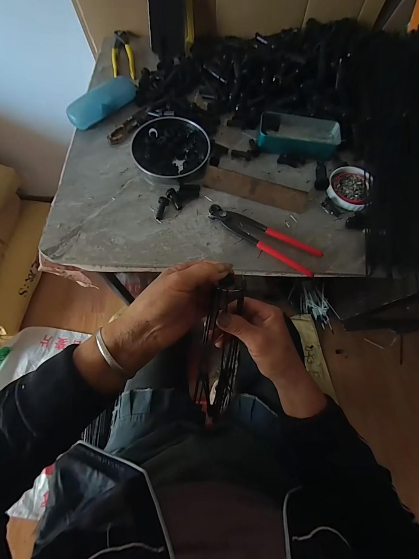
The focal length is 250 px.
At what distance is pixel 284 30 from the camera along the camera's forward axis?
59.9 cm

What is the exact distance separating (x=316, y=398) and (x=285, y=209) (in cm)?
30.7

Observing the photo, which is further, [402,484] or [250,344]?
[402,484]

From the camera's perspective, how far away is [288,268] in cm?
40.7

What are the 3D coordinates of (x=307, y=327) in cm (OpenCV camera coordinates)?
(45.2, 22.3, 116.1)

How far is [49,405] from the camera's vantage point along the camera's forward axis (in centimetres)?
21.2

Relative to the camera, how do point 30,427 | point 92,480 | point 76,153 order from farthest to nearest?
point 76,153
point 92,480
point 30,427

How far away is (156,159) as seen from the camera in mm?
462

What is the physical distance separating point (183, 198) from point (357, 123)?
39.0cm

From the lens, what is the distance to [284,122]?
50.5 centimetres

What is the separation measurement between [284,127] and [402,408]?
4.012ft

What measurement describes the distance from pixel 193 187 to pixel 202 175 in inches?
1.31

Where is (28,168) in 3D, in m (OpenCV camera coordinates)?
(-0.822, -0.502, 1.142)

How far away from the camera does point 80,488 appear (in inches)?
13.22

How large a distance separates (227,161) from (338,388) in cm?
113.5

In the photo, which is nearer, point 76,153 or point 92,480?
point 92,480

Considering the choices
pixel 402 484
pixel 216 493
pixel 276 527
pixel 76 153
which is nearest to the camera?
pixel 276 527

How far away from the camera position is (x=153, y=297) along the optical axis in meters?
0.244

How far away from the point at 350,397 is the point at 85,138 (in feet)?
4.459

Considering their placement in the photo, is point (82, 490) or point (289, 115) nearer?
point (82, 490)

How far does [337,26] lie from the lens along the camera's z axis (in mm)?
561

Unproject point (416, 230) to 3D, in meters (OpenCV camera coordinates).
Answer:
(0.370, -0.088, 0.450)

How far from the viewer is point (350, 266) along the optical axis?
413 mm
